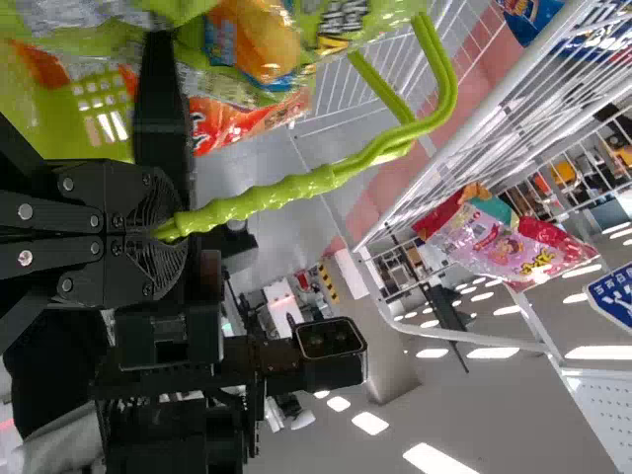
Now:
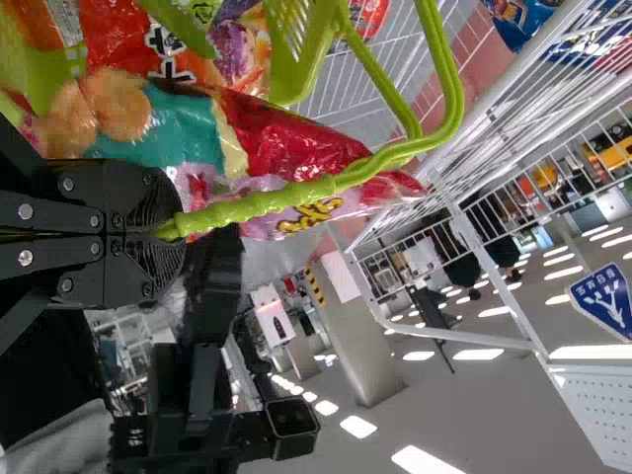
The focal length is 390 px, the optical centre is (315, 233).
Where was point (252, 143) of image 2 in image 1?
moved
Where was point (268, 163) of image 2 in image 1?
moved
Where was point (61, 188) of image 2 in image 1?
on the gripper
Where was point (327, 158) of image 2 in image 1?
moved
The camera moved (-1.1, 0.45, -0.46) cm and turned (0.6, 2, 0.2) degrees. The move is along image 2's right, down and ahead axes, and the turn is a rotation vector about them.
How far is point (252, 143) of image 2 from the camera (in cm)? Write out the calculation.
Match in image 1: it moved, so can't triangulate
Depth ≈ 19.2 cm
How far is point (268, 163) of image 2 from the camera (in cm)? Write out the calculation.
Match in image 1: it moved, so can't triangulate
Depth ≈ 19.5 cm
